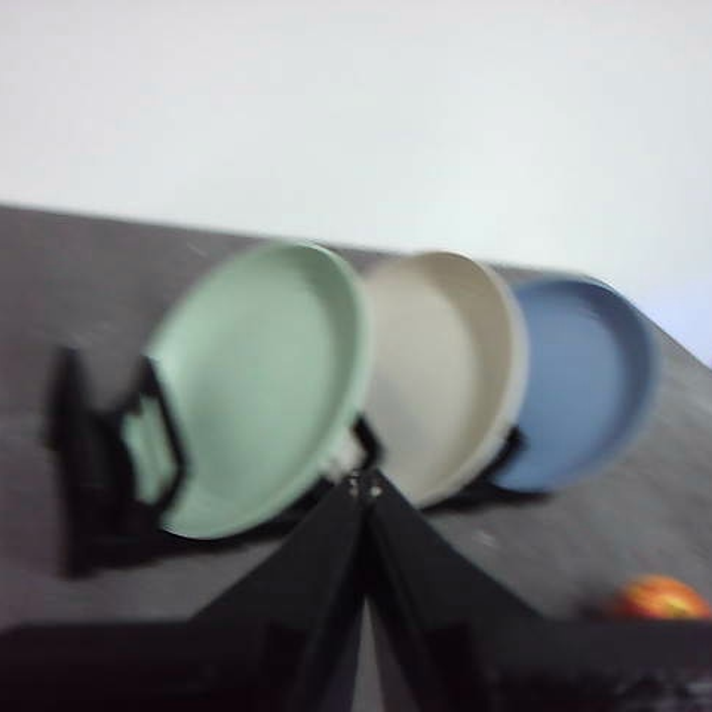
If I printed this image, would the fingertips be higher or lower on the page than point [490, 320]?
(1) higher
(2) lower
(2)

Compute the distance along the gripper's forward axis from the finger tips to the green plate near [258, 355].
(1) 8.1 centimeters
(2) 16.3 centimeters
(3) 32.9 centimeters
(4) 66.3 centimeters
(3)

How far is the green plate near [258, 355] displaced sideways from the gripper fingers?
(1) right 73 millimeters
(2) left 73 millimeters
(2)

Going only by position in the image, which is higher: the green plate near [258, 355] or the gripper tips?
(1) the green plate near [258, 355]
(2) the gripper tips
(1)

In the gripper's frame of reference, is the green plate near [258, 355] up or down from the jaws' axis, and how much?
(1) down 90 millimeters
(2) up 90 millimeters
(1)

